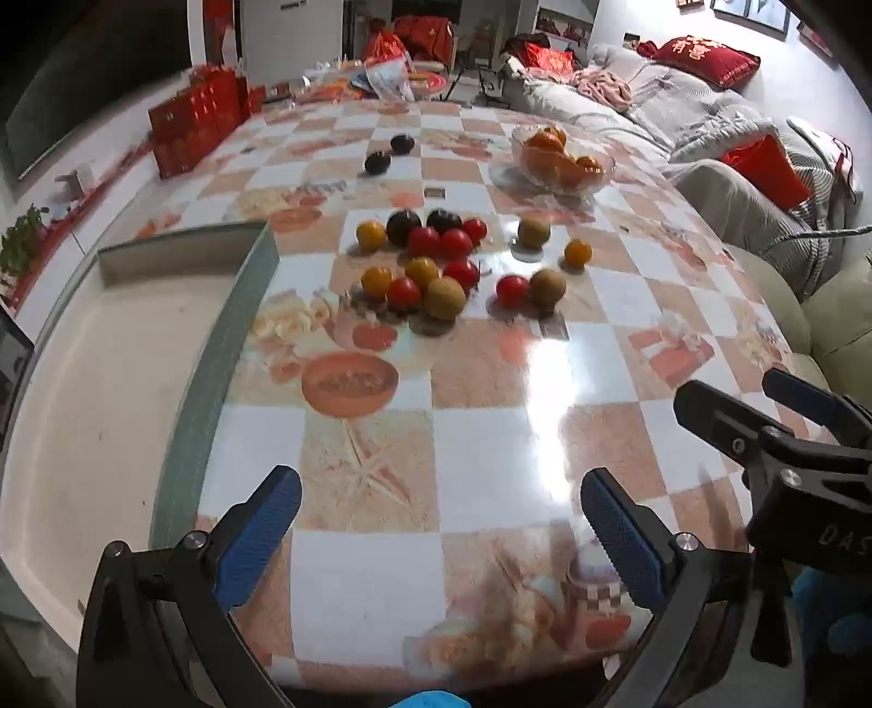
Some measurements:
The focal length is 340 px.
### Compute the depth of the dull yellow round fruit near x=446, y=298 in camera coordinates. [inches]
7.5

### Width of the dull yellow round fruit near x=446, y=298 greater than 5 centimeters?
no

